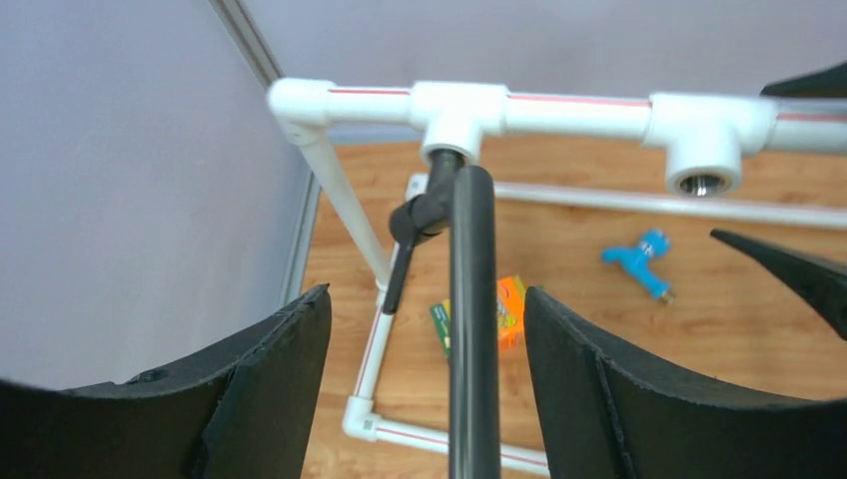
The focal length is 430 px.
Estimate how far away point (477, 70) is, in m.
0.68
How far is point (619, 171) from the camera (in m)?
0.69
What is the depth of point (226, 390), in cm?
7.1
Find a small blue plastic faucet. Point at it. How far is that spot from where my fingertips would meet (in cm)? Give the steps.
Where the fingertips would meet: at (427, 294), depth ≈ 14.9 cm
Small blue plastic faucet: at (633, 256), depth ≈ 60.0 cm
Ahead = object depth − fingertip depth = 60.0 − 14.9 = 45.1 cm
Right of the fingertips ≈ 28.4 cm
Down from the fingertips ≈ 0.1 cm
Straight-line distance = √(ahead² + right² + down²) = √(45.1² + 28.4² + 0.1²) = 53.3 cm
